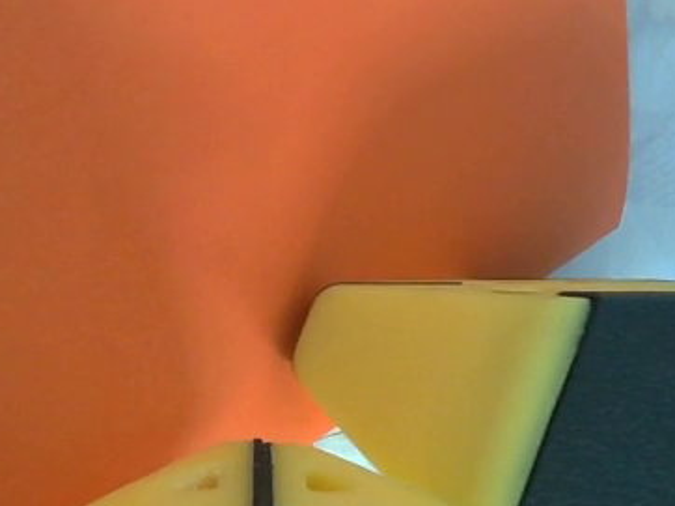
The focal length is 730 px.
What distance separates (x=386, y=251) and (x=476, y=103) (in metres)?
0.03

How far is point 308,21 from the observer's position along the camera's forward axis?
0.332 feet

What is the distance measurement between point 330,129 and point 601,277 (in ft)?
0.34

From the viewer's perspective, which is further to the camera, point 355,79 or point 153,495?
point 355,79

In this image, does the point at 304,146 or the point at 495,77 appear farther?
the point at 495,77

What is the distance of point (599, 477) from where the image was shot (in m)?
0.09

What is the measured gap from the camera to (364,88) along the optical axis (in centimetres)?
11.2

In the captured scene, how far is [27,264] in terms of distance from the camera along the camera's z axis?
0.266 feet

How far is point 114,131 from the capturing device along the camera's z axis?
0.278 feet

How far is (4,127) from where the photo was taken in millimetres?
75

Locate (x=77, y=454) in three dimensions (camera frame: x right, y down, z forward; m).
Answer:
(-0.034, 0.026, 0.093)

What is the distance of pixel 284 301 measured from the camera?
0.11 metres

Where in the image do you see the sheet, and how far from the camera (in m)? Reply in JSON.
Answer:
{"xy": [138, 96], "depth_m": 0.086}

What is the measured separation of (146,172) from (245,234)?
19mm

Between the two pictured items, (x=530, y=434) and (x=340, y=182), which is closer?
(x=530, y=434)

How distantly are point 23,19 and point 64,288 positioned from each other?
0.103 feet

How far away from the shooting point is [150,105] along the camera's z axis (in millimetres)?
87

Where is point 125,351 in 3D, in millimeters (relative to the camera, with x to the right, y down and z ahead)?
(-28, 13, 94)
